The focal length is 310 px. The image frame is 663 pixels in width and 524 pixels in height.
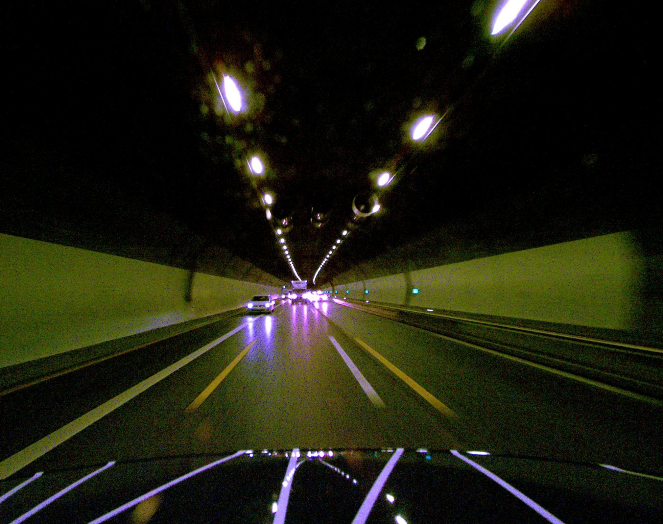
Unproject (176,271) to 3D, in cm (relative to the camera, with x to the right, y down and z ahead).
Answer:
(-830, 48, 1555)

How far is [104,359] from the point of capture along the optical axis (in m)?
7.15

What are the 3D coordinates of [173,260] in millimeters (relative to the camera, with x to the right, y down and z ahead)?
(-8033, -82, 14759)

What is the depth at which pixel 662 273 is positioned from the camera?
9.69 metres

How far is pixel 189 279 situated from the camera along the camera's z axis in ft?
57.3

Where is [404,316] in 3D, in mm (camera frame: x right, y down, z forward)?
(3229, 2556, 14357)

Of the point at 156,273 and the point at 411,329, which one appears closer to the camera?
the point at 411,329

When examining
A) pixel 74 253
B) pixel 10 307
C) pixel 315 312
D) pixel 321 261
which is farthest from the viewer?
pixel 321 261

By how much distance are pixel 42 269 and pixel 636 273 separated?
16.8 metres

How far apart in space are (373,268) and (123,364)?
120 feet

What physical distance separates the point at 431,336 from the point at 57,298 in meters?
10.8

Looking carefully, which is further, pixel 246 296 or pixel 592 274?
pixel 246 296

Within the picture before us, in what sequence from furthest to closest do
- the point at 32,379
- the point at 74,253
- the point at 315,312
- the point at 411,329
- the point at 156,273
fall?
the point at 315,312 > the point at 156,273 > the point at 411,329 > the point at 74,253 > the point at 32,379

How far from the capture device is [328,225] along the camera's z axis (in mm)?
32234

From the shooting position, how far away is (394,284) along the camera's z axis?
1356 inches

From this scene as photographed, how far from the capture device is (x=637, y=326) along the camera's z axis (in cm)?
958

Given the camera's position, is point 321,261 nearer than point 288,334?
No

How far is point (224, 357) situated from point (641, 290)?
1223 centimetres

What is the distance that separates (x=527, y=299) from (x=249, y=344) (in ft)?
40.4

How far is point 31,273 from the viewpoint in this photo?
271 inches

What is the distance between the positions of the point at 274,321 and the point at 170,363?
10.0 m

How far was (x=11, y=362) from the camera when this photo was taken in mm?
5967

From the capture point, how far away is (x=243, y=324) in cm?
1579
